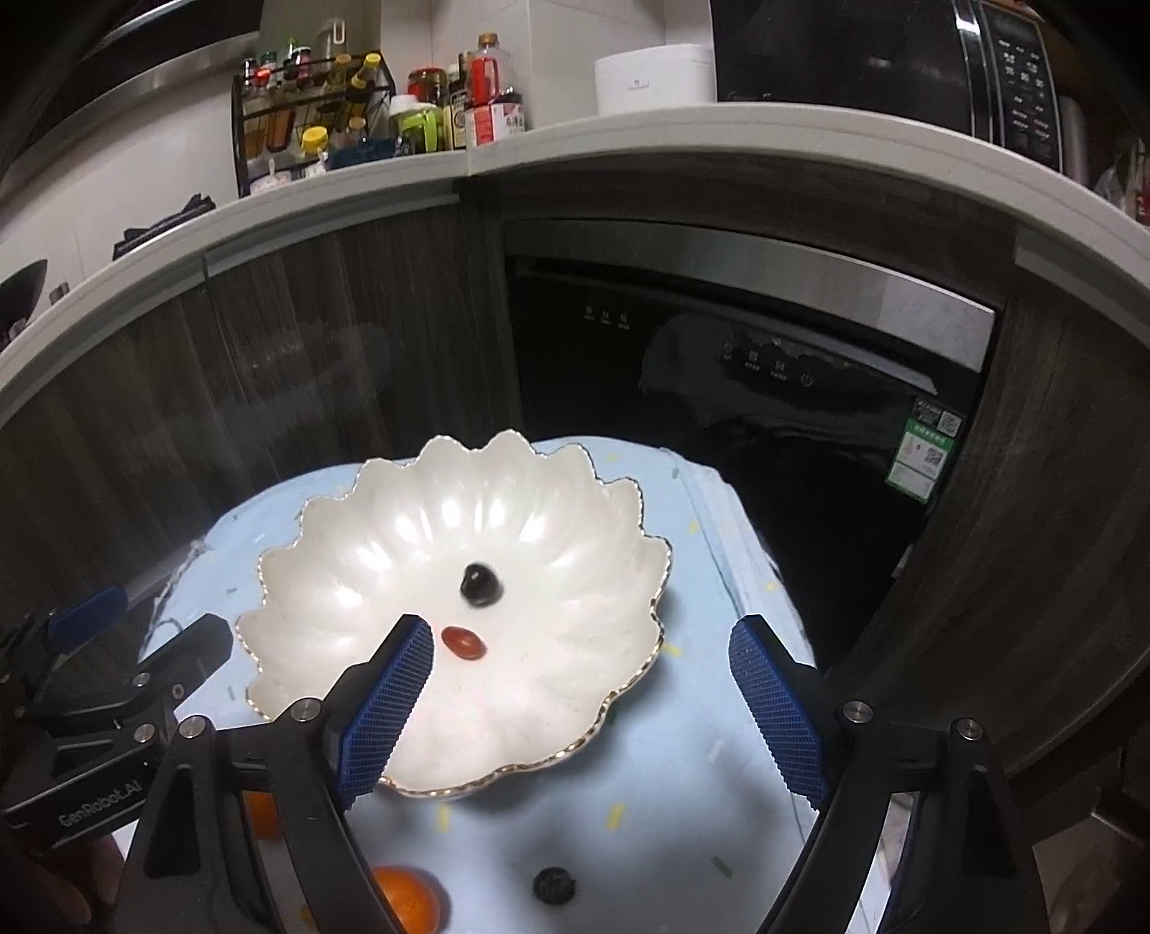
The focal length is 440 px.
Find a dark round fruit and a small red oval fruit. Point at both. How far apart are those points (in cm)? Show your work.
Dark round fruit: at (480, 584), depth ≈ 30.1 cm
Small red oval fruit: at (462, 641), depth ≈ 26.6 cm
Offset in the image plane ≈ 3.2 cm
Depth offset = 30.1 − 26.6 = 3.5 cm
Distance = √(offset in the image plane² + depth offset²) = √(3.2² + 3.5²) = 4.7 cm
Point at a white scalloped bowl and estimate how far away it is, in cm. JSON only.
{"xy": [346, 561], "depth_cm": 32.1}
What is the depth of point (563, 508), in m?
0.34
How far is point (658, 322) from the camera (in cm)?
43.7
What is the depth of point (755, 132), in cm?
22.6
